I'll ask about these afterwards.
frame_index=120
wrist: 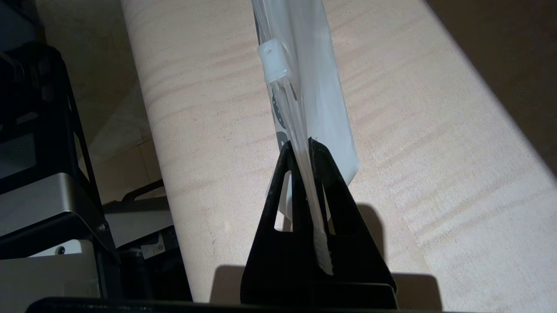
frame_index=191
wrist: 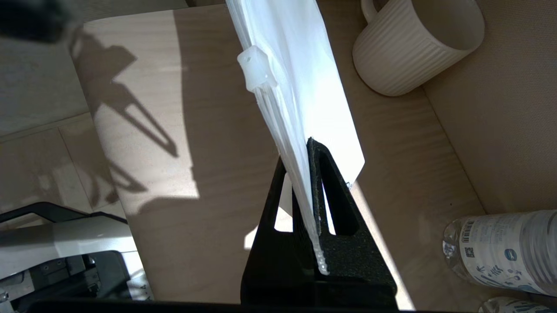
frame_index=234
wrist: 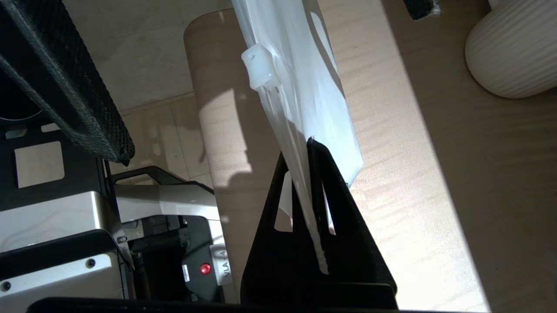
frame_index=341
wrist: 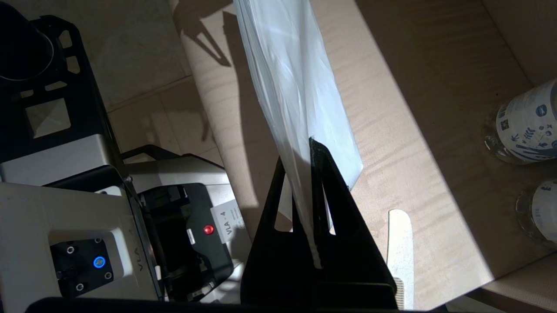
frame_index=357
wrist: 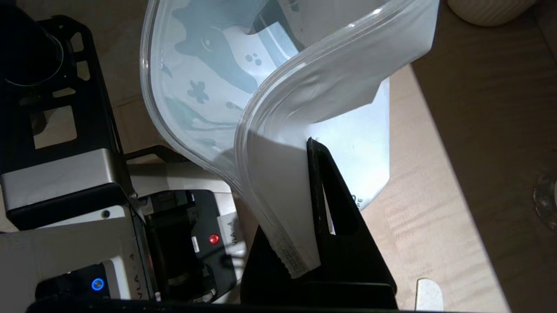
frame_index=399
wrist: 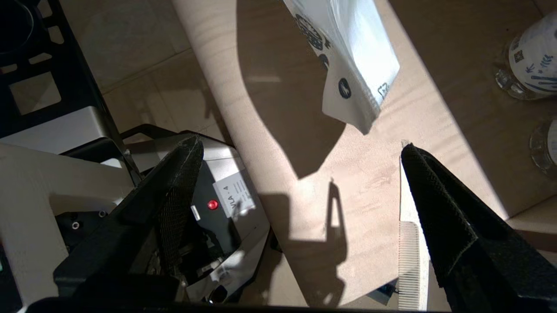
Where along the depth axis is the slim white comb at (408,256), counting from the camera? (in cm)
23.9 cm

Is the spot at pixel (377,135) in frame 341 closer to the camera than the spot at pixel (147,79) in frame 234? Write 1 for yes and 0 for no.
1

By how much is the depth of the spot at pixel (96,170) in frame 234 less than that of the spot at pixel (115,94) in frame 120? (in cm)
87.3 cm

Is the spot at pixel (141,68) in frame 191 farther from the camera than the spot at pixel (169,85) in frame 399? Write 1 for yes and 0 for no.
0

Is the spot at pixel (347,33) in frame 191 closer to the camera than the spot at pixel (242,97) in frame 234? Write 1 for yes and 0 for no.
0

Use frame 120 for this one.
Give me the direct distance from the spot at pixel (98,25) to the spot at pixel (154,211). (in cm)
119.8 cm

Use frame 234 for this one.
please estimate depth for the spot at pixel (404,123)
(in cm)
26.9 cm

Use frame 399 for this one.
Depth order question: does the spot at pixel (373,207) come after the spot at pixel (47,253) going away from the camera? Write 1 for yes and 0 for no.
1

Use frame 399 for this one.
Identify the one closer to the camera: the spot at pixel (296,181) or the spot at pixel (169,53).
the spot at pixel (296,181)

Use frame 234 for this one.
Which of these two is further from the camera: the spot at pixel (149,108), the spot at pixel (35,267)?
the spot at pixel (149,108)

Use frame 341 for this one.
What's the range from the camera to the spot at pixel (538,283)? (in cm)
22.1 cm

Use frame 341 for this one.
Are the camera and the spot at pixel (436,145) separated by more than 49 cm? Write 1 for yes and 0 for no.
0

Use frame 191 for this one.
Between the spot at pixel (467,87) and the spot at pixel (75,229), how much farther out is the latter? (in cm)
37.2 cm

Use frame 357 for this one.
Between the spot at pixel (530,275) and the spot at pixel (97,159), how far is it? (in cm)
52.5 cm

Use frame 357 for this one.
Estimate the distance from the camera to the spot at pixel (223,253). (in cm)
76.9 cm

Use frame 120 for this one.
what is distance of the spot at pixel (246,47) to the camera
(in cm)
19.2 cm

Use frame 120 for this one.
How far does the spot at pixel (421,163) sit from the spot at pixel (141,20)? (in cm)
22.7 cm

